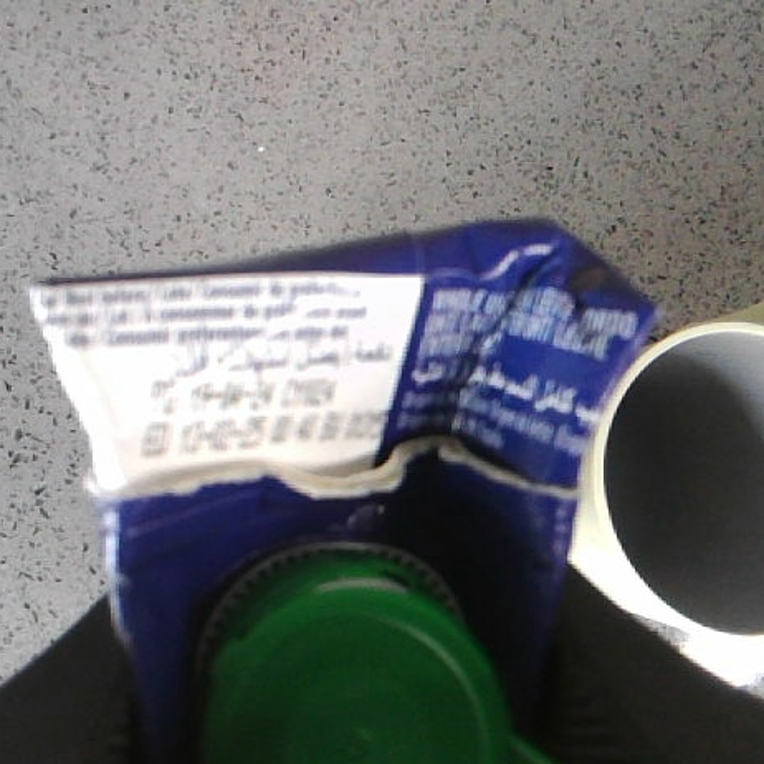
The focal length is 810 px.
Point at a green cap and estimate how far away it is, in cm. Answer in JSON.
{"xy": [353, 685], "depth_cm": 7.6}
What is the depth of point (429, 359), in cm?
8.1
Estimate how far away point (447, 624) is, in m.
0.077
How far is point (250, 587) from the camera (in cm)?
8.0
